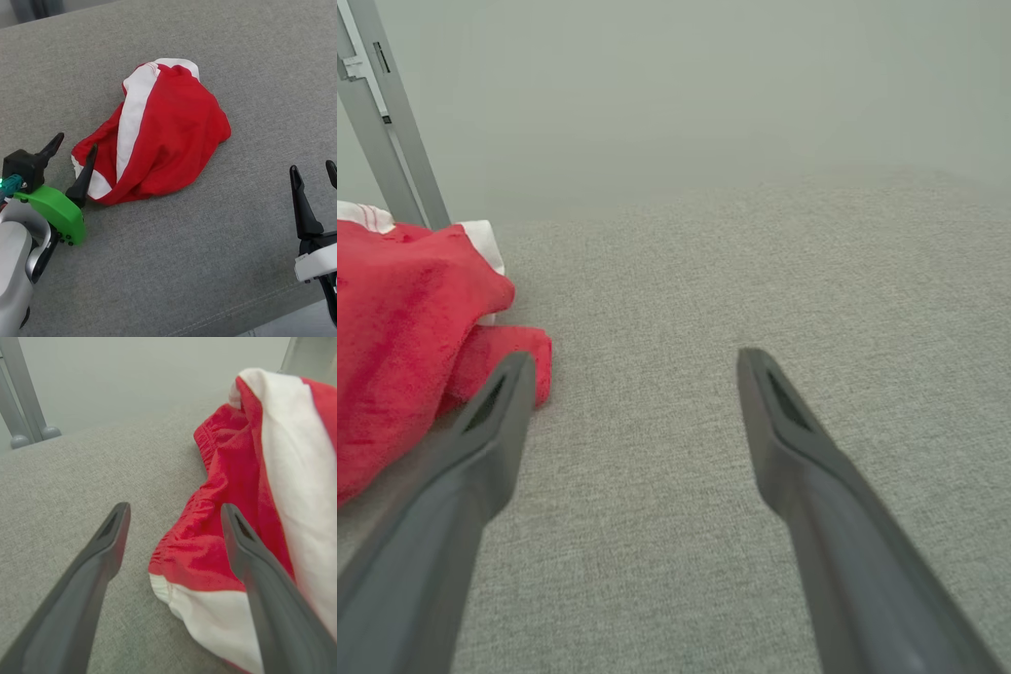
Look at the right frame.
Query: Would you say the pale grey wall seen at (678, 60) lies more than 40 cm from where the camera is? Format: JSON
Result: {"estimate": true}
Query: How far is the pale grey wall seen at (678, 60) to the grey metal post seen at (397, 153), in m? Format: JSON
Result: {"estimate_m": 0.393}
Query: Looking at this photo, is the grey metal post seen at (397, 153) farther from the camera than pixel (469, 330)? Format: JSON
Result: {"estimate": true}
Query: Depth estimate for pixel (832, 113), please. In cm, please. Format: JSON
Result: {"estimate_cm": 73.4}
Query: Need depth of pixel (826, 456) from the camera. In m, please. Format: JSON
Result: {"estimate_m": 0.083}
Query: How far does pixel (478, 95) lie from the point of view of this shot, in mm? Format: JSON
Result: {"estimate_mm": 617}
